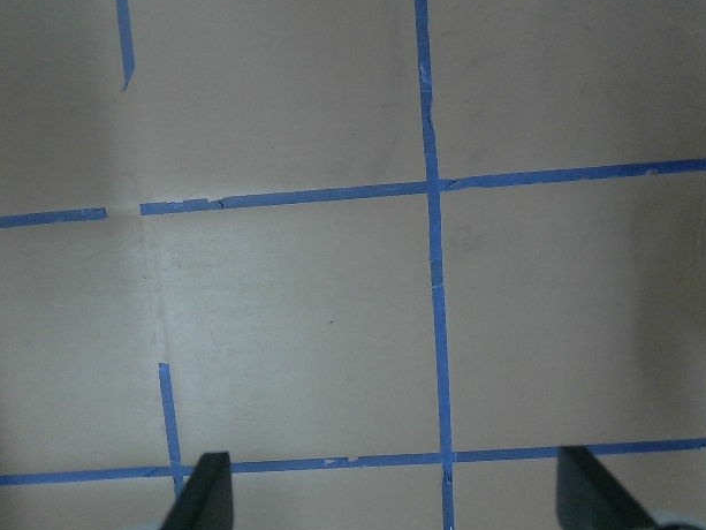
The range from the camera to pixel 568,438 is 474 mm.
Along the camera's viewing axis, pixel 8,98 is 454 mm out.
From the lens, pixel 167,127 is about 451 mm away.
